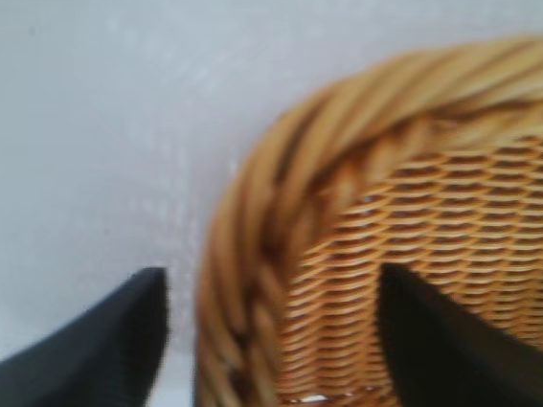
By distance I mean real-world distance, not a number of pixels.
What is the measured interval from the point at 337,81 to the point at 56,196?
98 mm

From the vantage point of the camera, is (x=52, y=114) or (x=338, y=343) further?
(x=338, y=343)

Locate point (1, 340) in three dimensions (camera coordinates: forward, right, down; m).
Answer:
(0.172, -0.092, 0.047)

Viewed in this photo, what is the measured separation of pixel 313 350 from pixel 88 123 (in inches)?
4.55

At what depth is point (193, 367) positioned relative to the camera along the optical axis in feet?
0.646

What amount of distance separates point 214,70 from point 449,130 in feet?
0.270

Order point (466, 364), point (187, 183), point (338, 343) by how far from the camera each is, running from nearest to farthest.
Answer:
point (466, 364), point (187, 183), point (338, 343)

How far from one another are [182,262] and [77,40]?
0.082 m

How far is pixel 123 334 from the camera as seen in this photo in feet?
0.305

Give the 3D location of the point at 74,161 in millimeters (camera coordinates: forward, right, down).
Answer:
(154, -61, -13)

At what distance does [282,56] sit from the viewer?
0.160m

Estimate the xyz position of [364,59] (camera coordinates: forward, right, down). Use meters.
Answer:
(0.169, 0.032, -0.049)

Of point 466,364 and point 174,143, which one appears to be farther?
point 174,143

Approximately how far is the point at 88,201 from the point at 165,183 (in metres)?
0.025

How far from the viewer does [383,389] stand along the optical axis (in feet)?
0.663

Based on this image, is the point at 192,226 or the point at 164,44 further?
the point at 192,226

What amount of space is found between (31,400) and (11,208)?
106 mm

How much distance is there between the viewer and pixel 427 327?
0.093 meters

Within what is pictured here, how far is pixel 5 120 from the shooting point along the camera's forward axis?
14.3 centimetres

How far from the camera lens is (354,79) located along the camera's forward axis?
16.5cm

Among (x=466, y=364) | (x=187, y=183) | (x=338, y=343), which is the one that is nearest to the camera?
(x=466, y=364)

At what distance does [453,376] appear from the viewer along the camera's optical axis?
81 mm

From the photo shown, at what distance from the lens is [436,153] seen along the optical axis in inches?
6.79
